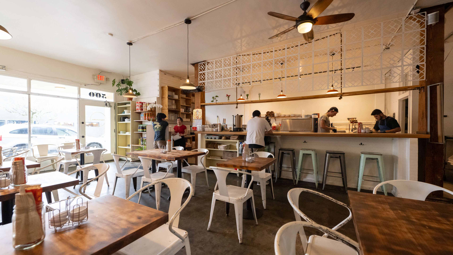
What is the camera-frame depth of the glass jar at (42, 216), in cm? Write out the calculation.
Edge pixels: (43, 202), (15, 249)
Actual size across the view ≈ 25.1 cm
Size in pixels = √((43 - 15)² + (249 - 202)²) = 55 px
Focal length ≈ 190 px
Depth = focal length · actual size / size in pixels = 190 · 25.1 / 55 = 86.7 cm
